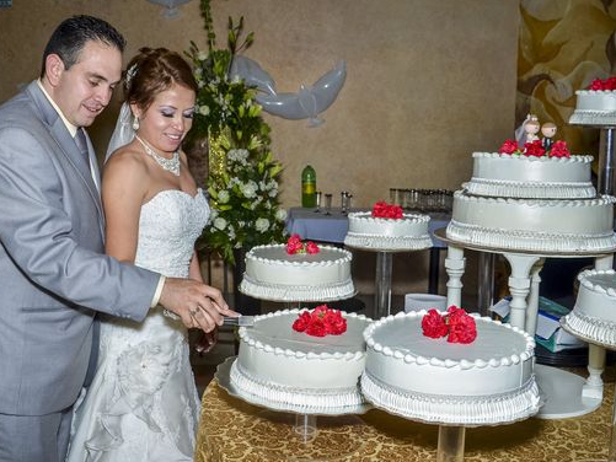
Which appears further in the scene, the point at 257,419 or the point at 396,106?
the point at 396,106

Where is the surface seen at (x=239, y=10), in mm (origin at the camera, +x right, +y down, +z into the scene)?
(-772, -2473, 7317)

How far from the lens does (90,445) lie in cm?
240

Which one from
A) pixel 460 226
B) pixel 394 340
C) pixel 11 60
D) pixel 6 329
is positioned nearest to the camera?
pixel 394 340

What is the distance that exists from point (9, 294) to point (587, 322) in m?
1.67

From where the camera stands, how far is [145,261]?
2.72 m

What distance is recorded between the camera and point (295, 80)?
7.49m

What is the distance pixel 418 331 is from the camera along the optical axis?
173cm

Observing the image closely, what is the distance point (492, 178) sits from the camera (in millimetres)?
2474

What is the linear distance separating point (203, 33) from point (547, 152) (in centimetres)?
552

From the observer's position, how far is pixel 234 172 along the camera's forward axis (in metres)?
5.81

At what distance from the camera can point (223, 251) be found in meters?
5.77

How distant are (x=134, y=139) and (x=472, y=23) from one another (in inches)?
231

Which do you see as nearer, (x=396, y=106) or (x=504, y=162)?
(x=504, y=162)

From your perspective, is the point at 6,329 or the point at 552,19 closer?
the point at 6,329

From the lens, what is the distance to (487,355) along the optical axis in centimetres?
155

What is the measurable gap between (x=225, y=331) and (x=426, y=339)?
5.00 meters

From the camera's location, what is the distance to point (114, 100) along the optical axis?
662 centimetres

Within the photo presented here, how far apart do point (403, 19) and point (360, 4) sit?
1.71 feet

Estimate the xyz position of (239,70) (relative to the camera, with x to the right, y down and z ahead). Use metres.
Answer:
(-0.77, -1.79, 7.32)

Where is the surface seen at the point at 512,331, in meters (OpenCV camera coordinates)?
(0.54, 0.27, 1.77)

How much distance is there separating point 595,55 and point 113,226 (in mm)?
6685

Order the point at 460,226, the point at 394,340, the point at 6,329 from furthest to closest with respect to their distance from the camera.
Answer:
the point at 460,226 > the point at 6,329 > the point at 394,340
